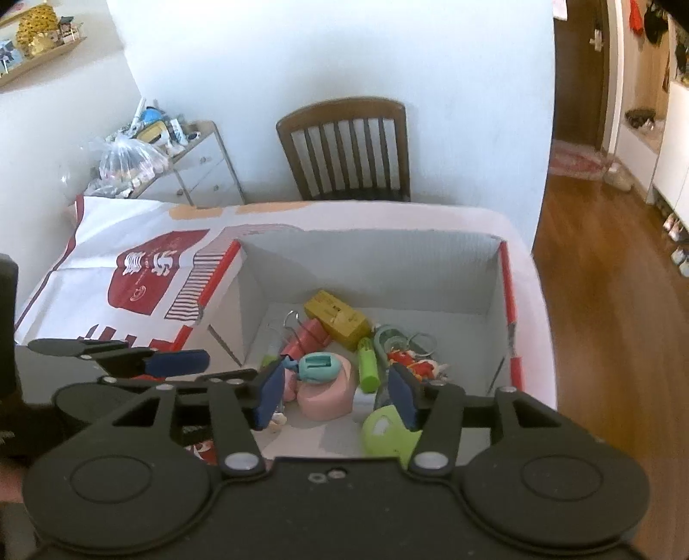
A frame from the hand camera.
| range to pixel (314, 113) | 99.5 centimeters |
| camera proximity the teal sharpener seen at (320, 366) vs pixel (440, 154) | the teal sharpener seen at (320, 366) |
| d(pixel (440, 154), the teal sharpener seen at (320, 366)) | 102.7 centimeters |
| pixel (307, 412) or pixel (380, 506) nearer camera | pixel (380, 506) |
| pixel (140, 94) distance from viewpoint | 105.2 centimeters |
| distance camera to pixel (538, 332) | 30.6 centimeters |
| distance camera to pixel (569, 74) | 154.8 centimeters |
